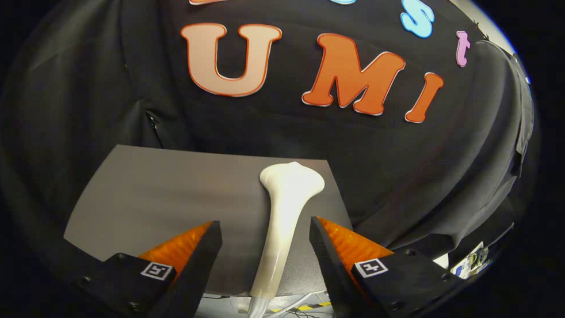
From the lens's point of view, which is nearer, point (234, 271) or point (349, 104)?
point (234, 271)

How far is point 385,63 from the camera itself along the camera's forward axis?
526mm

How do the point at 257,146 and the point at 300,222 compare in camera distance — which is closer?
the point at 300,222

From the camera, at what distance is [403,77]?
1.820ft

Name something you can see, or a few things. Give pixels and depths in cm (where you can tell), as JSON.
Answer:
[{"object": "smooth white plastic garment steamer", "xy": [283, 222]}, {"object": "flat grey cloth", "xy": [163, 194], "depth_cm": 26.4}]

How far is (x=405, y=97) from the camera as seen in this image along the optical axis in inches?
24.25

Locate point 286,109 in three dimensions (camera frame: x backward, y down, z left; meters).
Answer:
(-0.691, -0.216, -0.019)

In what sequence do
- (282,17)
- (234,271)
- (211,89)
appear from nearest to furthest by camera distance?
1. (234,271)
2. (282,17)
3. (211,89)

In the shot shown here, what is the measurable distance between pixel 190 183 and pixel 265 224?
0.506 ft

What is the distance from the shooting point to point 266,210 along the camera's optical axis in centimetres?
28.4

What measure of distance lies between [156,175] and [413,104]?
3.097ft

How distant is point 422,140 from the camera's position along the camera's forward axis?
0.769 m

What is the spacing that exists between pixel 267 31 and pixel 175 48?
0.349m

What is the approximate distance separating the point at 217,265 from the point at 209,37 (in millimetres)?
718

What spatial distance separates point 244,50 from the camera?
52.2 cm

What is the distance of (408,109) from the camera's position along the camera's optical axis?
65.3 cm

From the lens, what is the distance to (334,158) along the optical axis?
2.821 ft

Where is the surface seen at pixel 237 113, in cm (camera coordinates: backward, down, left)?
(-70.5, -20.6, 17.9)
